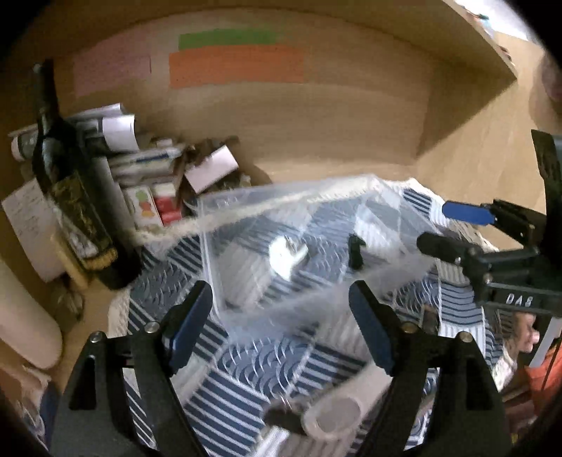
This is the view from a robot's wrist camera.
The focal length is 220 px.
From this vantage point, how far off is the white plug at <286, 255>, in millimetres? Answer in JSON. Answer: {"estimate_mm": 233}
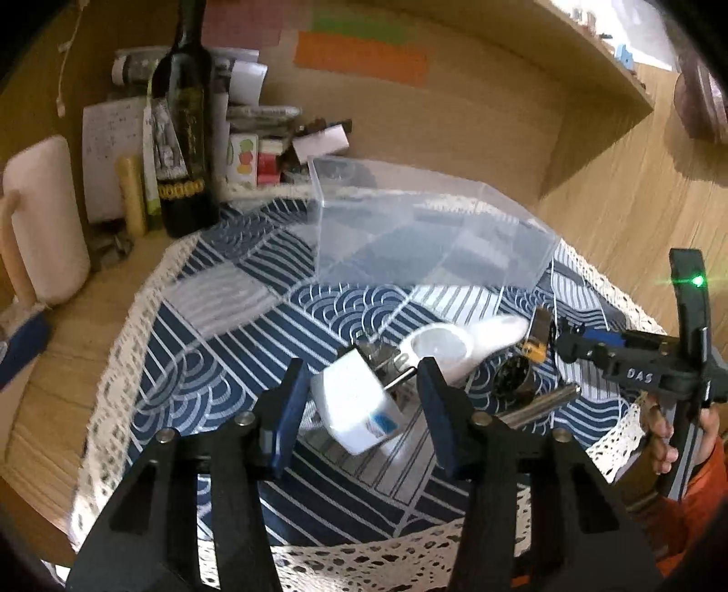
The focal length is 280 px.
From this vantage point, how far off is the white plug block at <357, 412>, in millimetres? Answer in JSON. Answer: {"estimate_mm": 104}
